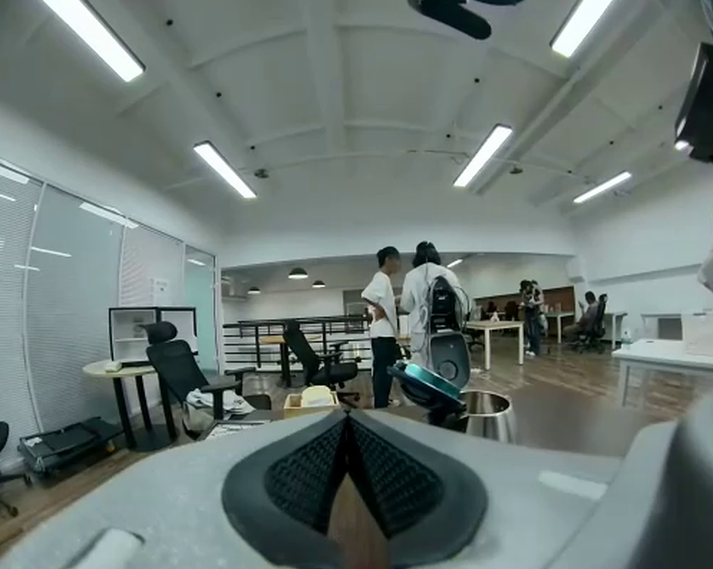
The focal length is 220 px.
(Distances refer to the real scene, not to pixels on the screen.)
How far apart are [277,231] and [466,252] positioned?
12.392ft

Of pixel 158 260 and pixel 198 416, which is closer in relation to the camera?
pixel 198 416

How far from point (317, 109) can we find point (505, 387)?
447.5 centimetres

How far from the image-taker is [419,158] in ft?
11.621

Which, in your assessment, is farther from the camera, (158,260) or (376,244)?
(376,244)

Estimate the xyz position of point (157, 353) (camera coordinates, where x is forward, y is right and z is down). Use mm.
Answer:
(1030, -1267, 409)

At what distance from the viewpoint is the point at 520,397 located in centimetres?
64.9

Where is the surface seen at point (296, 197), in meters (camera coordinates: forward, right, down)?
(4.185, -1.195, -1.783)

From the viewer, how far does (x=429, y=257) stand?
190.2 cm

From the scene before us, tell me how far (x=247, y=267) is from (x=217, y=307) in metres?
0.994

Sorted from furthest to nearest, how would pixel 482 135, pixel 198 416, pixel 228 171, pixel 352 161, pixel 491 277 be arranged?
pixel 491 277 → pixel 352 161 → pixel 482 135 → pixel 228 171 → pixel 198 416

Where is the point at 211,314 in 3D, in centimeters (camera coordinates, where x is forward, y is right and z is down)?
(358.7, -272.4, 52.3)

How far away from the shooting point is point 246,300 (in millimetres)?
5512

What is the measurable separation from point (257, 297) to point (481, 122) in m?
6.019

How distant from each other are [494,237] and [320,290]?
4209 millimetres

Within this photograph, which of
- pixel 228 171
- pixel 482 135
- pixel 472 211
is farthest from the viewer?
pixel 472 211

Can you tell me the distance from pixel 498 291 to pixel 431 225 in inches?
115.02

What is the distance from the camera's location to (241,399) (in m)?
1.355

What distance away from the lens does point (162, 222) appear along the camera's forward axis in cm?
247.7

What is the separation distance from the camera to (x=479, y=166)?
2479 millimetres

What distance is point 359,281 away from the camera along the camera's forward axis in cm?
558.0

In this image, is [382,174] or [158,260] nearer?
[158,260]

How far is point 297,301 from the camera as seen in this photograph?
18.132ft
